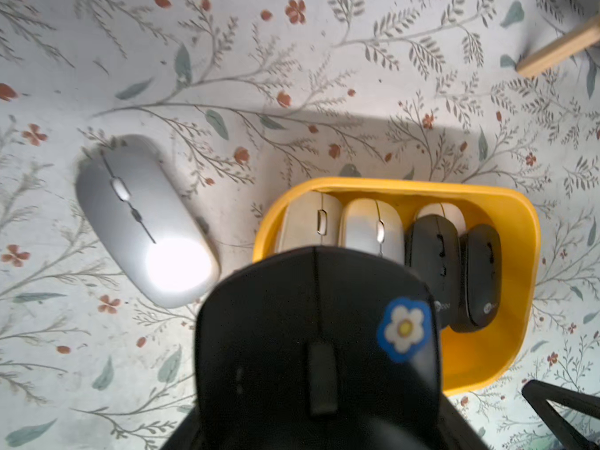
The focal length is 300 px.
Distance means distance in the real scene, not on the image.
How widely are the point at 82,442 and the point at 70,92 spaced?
0.24 m

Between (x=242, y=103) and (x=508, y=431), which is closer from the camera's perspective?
(x=242, y=103)

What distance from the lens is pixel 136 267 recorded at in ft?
0.67

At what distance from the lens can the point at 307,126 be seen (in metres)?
0.24

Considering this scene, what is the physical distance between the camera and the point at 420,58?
0.26 meters

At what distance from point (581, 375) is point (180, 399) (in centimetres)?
50.7

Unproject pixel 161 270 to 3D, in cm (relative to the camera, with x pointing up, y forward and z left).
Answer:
(-2.9, 20.8, 9.4)

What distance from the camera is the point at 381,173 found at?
265 millimetres

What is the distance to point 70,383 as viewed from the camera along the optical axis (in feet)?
0.73

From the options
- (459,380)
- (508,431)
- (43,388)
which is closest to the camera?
(43,388)

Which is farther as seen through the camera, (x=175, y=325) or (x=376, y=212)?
(x=175, y=325)

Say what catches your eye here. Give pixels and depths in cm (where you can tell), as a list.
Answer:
- black mouse (307, 337)
- yellow box (526, 264): 24.5 cm
- pale mice (310, 217): 21.7 cm

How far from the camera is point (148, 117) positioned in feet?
0.70

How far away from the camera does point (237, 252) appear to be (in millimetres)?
242

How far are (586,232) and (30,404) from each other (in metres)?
0.57

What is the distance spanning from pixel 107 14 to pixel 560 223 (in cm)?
46.4

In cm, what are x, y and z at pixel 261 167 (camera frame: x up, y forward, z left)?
(4.2, 23.8, 3.0)

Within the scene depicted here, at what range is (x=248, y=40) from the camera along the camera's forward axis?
224mm
